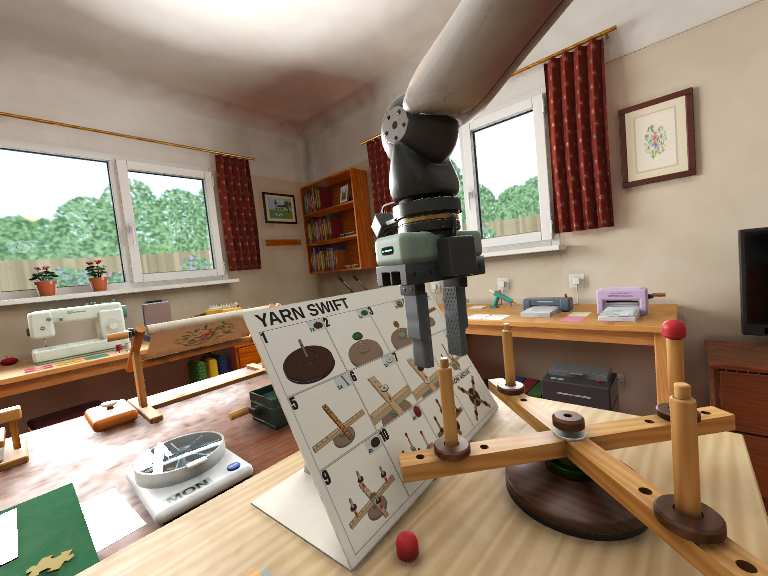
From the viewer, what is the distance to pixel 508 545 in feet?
1.16

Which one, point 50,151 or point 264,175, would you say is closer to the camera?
point 50,151

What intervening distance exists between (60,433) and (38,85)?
2.50 m

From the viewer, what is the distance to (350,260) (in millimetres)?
3368

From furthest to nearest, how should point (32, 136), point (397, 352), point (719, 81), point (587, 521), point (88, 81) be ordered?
1. point (88, 81)
2. point (32, 136)
3. point (719, 81)
4. point (397, 352)
5. point (587, 521)

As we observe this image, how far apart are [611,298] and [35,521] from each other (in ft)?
6.56

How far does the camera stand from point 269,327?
0.43 m

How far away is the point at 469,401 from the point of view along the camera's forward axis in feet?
2.01

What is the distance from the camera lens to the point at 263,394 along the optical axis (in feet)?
2.79

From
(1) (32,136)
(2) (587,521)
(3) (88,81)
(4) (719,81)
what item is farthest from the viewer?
(3) (88,81)

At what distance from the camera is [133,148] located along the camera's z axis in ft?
8.20

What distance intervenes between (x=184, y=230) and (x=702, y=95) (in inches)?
185.54

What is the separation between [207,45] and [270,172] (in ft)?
3.98

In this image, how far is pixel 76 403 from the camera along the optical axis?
7.292 feet

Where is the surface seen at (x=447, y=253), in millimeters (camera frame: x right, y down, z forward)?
(58, -32, 308)

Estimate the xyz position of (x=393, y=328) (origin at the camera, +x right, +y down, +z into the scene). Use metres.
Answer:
(0.017, 0.071, 0.587)

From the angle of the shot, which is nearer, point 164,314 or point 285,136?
point 164,314

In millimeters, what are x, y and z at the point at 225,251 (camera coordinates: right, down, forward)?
(-1405, -324, 2977)

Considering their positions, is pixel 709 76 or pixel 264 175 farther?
pixel 264 175

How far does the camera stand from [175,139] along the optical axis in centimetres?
271.0

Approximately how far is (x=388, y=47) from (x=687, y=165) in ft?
6.53

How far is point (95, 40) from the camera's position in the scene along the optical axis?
6.762ft

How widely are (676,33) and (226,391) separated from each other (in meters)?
2.57
